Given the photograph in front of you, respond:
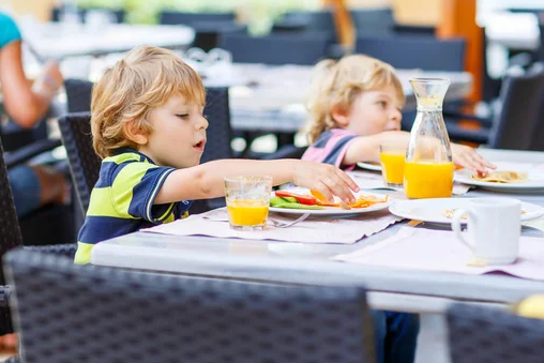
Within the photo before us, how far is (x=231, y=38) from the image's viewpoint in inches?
312

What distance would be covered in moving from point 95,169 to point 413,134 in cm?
89

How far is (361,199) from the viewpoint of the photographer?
2720 mm

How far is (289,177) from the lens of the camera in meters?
2.66

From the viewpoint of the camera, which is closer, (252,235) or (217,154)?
(252,235)

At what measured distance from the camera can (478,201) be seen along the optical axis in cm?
220

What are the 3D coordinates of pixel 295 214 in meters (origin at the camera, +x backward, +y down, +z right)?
(-2.68, 0.05, 0.04)

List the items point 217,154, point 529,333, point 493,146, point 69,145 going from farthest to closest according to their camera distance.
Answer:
point 493,146 > point 217,154 > point 69,145 > point 529,333

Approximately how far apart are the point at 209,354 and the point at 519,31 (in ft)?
37.3

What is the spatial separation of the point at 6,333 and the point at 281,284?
3.57 ft

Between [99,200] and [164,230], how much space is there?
0.42 m

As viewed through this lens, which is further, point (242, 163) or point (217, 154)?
point (217, 154)

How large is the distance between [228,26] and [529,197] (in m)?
7.95

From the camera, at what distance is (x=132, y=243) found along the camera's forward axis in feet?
7.56

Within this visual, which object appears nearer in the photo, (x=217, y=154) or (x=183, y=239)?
(x=183, y=239)

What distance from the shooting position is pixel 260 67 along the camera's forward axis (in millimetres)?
7004

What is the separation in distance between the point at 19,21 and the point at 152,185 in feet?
22.2

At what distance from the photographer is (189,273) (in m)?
2.18

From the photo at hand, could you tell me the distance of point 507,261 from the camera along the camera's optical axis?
2.12 metres

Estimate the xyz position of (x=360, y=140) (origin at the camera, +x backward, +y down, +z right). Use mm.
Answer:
(-3524, -87, 188)

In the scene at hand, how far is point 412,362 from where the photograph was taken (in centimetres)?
359

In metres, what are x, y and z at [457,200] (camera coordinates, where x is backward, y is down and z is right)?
(-2.75, 0.03, 0.31)

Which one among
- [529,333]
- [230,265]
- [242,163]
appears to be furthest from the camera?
[242,163]
